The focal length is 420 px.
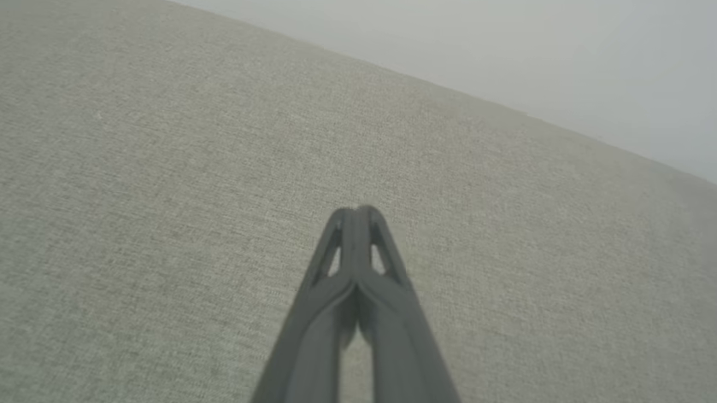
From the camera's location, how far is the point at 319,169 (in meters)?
0.275

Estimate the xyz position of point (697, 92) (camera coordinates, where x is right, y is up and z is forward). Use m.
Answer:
(0.515, 0.165, 0.594)

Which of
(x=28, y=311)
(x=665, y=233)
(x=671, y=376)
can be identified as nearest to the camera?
(x=28, y=311)

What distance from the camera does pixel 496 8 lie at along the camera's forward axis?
0.571 metres

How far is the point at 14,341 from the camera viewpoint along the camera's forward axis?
16.5cm

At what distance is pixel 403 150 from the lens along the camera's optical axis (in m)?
0.319

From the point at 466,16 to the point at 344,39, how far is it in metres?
0.182

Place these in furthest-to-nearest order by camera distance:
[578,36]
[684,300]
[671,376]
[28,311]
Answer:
[578,36]
[684,300]
[671,376]
[28,311]

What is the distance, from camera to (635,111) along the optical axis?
2.063ft

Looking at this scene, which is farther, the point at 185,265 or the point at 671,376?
the point at 671,376

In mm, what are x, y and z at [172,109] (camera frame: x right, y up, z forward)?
(-125, 62, 285)

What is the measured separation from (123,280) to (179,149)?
0.306ft

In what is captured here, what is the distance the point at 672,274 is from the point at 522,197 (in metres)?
0.121

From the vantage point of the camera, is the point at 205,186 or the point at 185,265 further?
the point at 205,186

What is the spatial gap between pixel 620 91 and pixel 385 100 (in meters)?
0.450

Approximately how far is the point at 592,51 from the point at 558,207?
0.396 meters

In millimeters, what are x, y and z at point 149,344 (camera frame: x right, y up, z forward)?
(-86, -59, 177)

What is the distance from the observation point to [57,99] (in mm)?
268

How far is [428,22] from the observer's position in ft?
1.962

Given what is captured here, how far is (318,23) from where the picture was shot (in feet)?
2.048

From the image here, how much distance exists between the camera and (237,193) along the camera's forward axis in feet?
0.796

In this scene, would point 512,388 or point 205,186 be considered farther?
point 205,186

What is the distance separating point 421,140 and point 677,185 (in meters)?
0.300
